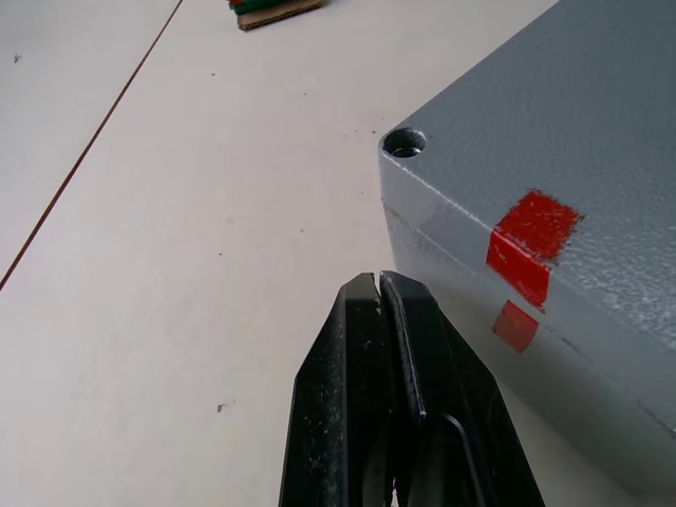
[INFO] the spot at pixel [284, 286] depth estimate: 12.6 centimetres
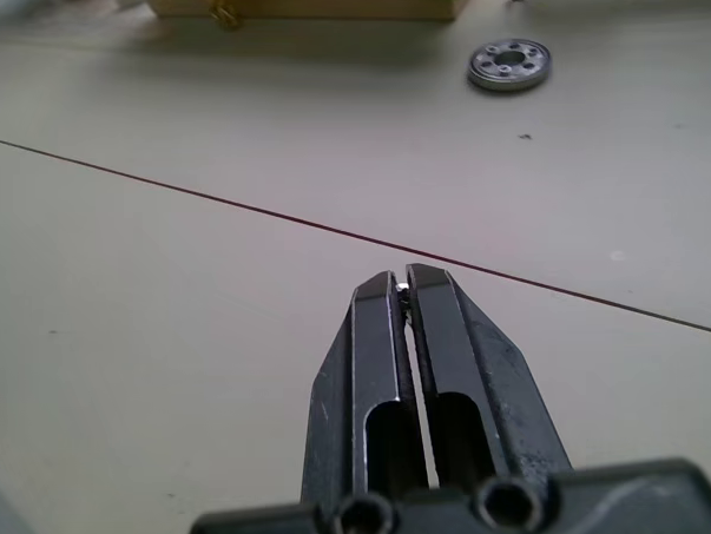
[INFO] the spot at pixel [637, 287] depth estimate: 18.1 centimetres
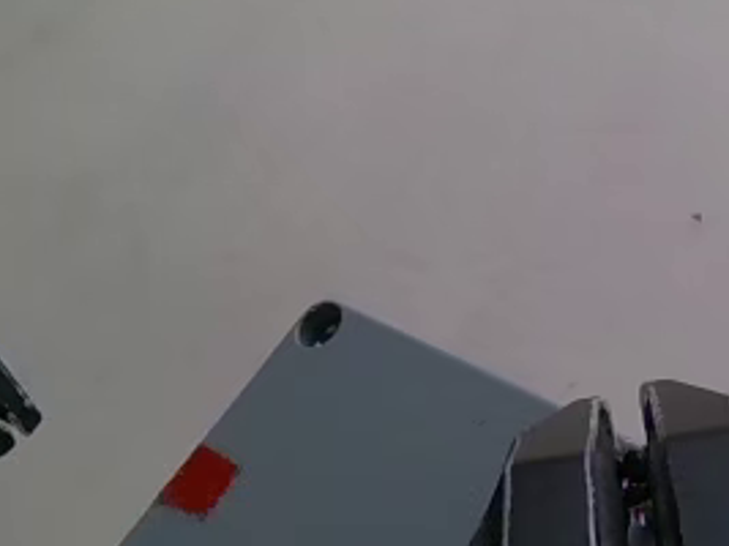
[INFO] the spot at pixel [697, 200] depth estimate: 21.1 centimetres
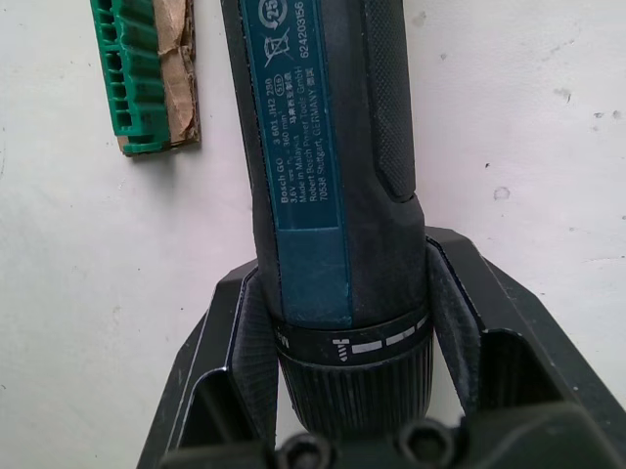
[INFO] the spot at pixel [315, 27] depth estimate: 6.3 centimetres
